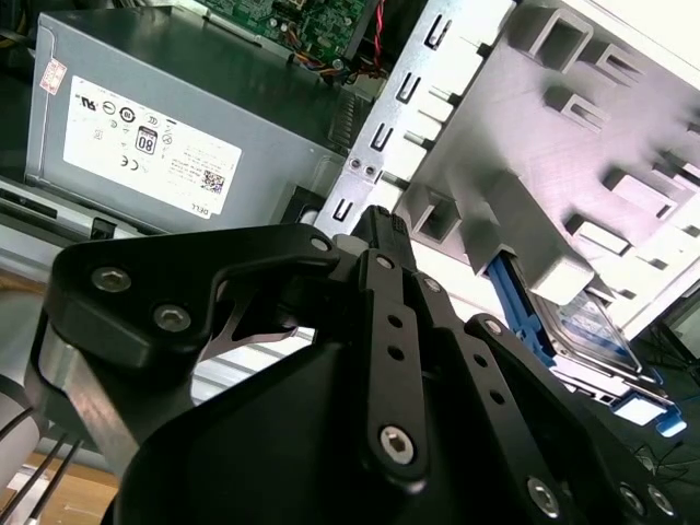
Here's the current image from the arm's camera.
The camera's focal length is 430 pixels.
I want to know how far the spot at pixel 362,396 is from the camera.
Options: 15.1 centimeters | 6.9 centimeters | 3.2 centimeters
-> 6.9 centimeters
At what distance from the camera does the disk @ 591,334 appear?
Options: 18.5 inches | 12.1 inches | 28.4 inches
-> 12.1 inches
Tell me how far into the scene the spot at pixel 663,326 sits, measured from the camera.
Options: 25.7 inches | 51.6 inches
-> 51.6 inches
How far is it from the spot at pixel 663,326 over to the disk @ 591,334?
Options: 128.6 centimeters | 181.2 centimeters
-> 128.6 centimeters
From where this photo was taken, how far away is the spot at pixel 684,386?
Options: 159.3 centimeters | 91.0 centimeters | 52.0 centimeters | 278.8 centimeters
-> 159.3 centimeters
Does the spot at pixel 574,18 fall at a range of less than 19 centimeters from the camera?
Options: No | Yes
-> No
